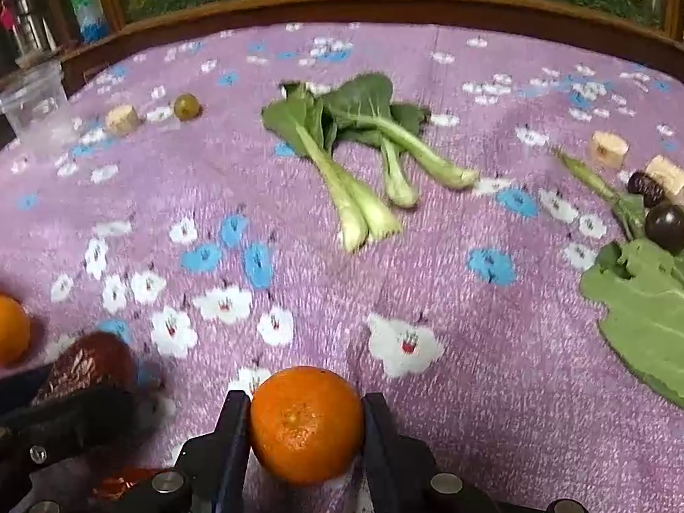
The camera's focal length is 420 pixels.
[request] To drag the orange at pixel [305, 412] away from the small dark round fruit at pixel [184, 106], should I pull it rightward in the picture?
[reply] Yes
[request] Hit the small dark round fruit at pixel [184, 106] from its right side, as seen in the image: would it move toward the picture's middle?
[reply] No
